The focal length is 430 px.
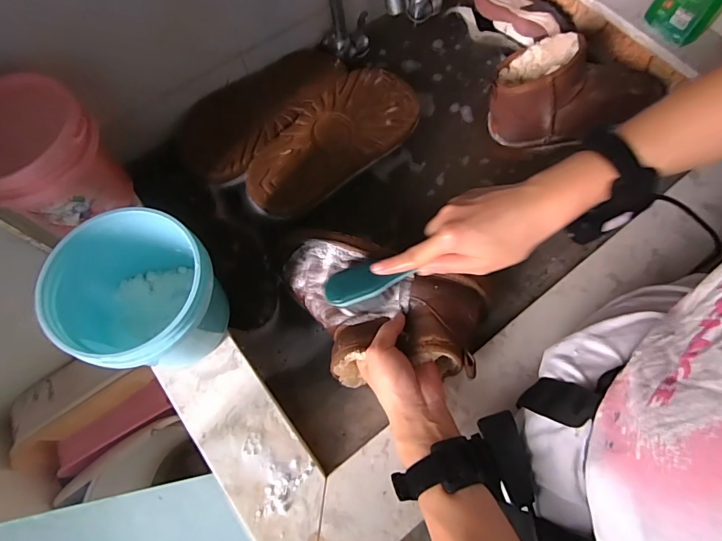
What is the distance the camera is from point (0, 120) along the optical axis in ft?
1.244

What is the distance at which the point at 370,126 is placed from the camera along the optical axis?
0.574 m

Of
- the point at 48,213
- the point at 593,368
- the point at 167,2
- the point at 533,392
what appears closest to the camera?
the point at 593,368

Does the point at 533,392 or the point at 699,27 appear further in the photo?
the point at 699,27

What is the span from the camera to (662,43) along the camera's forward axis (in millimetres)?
587

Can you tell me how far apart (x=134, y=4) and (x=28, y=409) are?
858mm

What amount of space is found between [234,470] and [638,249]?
0.470 m

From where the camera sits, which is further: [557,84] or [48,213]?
[557,84]

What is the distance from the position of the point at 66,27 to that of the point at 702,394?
2.015 ft

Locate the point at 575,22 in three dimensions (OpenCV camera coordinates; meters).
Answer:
(0.340, -0.394, 0.673)

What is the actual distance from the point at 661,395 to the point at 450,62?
59.7cm

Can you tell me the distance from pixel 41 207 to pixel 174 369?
197 millimetres

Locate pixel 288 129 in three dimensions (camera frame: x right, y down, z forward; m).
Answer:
(-0.097, -0.189, 0.568)

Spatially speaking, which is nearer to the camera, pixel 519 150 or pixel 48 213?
pixel 48 213

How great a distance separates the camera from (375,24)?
2.235ft

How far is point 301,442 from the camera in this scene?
1.291ft

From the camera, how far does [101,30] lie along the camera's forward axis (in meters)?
0.471

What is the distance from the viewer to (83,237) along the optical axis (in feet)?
1.143

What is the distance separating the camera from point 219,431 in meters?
0.395

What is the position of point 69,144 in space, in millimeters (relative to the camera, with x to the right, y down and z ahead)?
(-255, -110, 371)

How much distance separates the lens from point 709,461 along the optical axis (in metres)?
0.164

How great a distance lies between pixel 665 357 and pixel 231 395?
346 millimetres

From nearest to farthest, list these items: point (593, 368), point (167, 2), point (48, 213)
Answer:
point (593, 368), point (48, 213), point (167, 2)
